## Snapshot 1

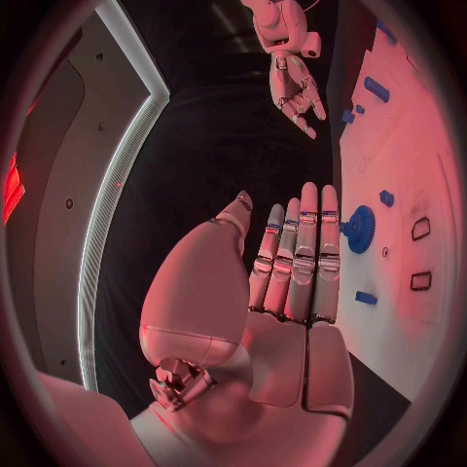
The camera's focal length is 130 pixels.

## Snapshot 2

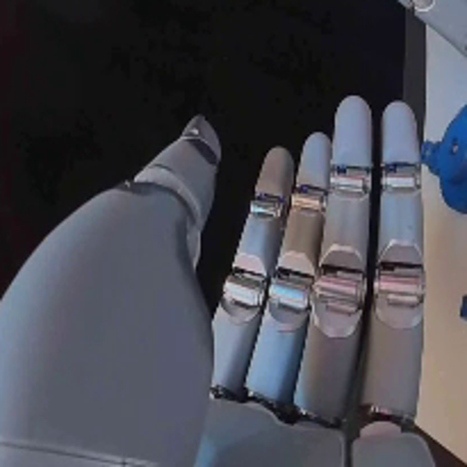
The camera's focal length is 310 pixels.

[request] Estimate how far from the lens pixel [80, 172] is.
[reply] 23.7 inches
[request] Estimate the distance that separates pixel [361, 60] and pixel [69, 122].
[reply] 25.3 inches
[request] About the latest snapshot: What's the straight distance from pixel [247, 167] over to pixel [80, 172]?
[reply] 13.7 inches
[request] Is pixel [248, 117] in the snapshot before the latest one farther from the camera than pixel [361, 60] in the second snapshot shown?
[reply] yes
